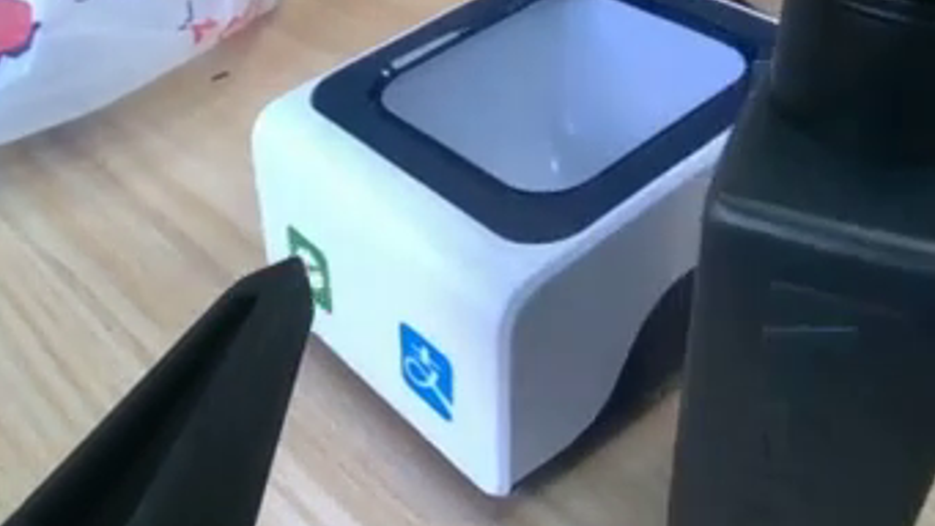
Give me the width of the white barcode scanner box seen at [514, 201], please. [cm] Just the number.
11.6
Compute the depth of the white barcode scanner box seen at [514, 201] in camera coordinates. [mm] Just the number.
171
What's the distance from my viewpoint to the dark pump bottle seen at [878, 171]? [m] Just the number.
0.099
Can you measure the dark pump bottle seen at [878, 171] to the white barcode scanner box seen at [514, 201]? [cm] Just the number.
8.6
